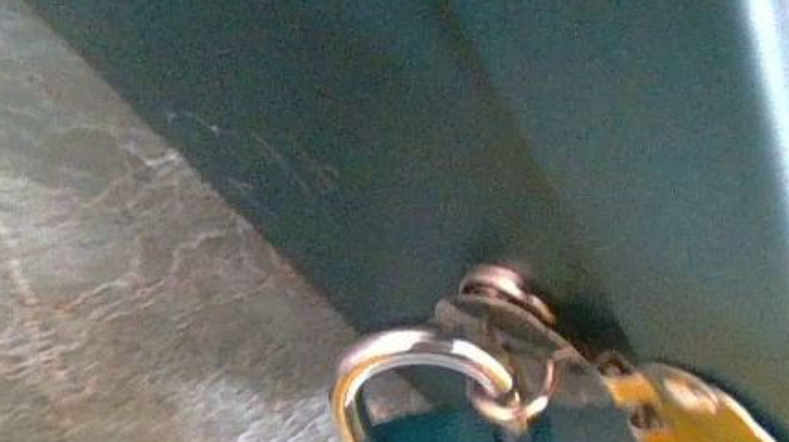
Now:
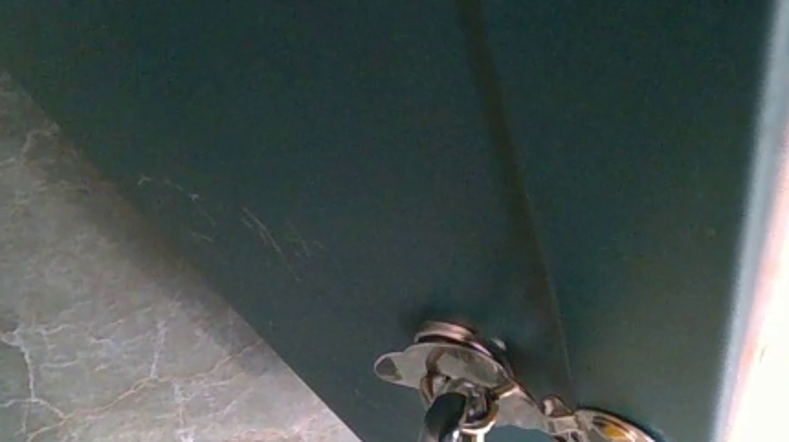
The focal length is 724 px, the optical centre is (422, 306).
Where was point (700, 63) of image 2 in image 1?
on the gripper
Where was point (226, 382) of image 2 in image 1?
out of view
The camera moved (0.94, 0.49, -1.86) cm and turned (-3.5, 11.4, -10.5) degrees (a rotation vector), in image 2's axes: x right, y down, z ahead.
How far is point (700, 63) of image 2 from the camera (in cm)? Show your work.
Same point in image 1: it moves with the camera, so can't triangulate
Depth ~ 3.8 cm
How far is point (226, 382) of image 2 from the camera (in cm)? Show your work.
Same point in image 1: out of view, so can't triangulate
Depth ~ 15.5 cm
